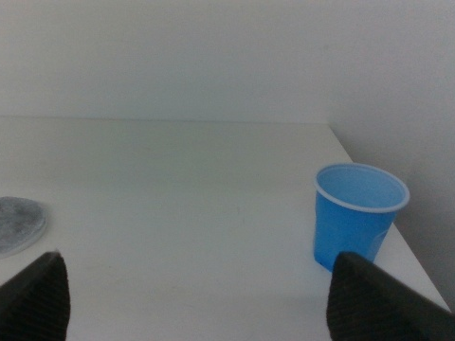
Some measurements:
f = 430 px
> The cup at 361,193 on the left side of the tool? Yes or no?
no
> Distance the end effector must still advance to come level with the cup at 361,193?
About 9.3 inches.
